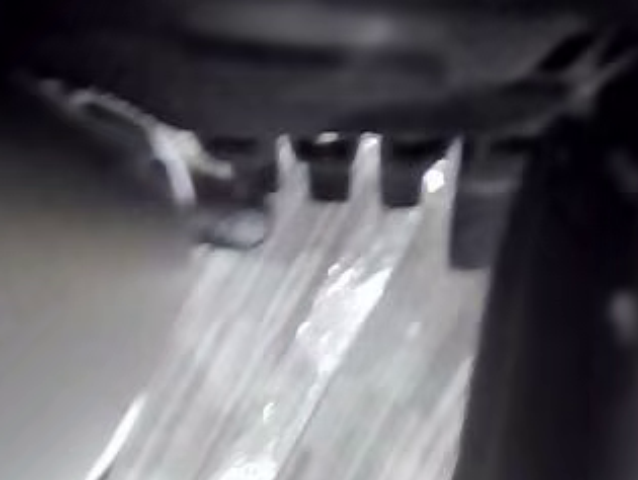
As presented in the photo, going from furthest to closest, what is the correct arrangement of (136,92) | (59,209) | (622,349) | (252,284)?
(252,284), (59,209), (136,92), (622,349)

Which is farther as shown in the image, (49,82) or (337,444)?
(337,444)

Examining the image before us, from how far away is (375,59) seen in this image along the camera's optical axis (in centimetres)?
5.6

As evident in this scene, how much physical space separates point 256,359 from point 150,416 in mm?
125

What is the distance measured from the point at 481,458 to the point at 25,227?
0.212 ft

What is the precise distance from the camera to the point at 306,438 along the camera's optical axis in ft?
2.066

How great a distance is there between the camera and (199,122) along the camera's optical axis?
0.072 m

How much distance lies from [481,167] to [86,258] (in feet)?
0.203

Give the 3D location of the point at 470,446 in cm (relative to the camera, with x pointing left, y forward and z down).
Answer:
(-1.8, 7.0, 2.4)

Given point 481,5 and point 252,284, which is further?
point 252,284

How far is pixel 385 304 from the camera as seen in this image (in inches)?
24.14

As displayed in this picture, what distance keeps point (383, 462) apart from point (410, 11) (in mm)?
635

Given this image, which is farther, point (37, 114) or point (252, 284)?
point (252, 284)

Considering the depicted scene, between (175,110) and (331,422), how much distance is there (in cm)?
59.6

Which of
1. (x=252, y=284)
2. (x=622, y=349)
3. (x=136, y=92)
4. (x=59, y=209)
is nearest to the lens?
(x=622, y=349)

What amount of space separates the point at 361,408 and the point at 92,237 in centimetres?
56.3

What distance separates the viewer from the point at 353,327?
61.7cm

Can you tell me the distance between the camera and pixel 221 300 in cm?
61.7

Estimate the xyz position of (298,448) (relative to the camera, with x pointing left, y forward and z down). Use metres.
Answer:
(0.020, 0.631, 0.220)

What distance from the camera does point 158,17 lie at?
0.053 m

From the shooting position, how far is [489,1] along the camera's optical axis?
1.92 inches

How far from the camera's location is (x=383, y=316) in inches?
24.18

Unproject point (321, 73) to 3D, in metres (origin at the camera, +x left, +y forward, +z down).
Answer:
(0.000, 0.059, -0.016)
